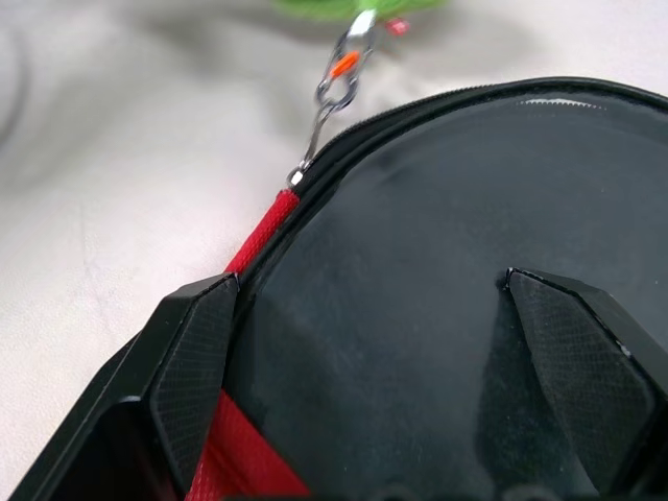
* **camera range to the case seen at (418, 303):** 103 millimeters.
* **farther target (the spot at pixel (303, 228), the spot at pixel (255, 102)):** The spot at pixel (255, 102).
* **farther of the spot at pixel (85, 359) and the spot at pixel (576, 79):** The spot at pixel (576, 79).
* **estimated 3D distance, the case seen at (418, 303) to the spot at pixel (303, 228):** 35 millimeters.
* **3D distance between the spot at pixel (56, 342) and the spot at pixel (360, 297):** 87 millimeters.
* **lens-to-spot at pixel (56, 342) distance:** 115 millimeters.
